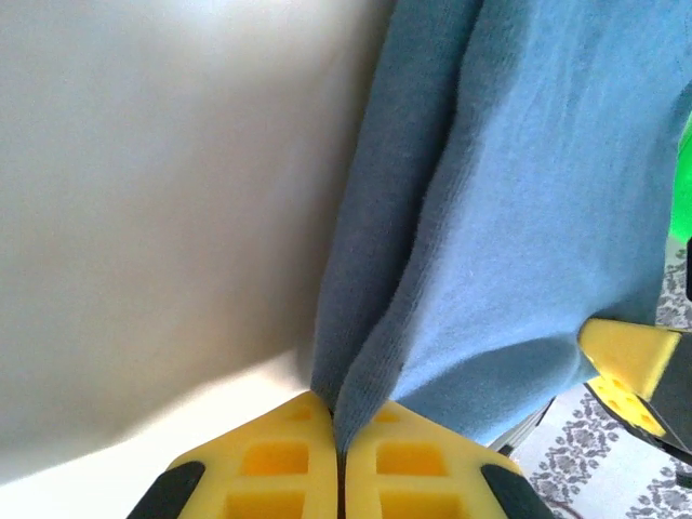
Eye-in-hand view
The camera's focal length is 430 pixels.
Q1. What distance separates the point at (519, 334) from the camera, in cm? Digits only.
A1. 16.6

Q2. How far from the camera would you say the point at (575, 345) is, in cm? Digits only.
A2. 21.1

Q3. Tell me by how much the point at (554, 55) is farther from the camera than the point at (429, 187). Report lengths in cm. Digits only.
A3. 2.6

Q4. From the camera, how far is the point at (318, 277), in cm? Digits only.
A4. 10.1

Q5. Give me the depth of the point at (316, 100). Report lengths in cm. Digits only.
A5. 7.6

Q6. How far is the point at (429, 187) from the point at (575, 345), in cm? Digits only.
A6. 17.4

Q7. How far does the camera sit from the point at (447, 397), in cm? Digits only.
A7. 14.3

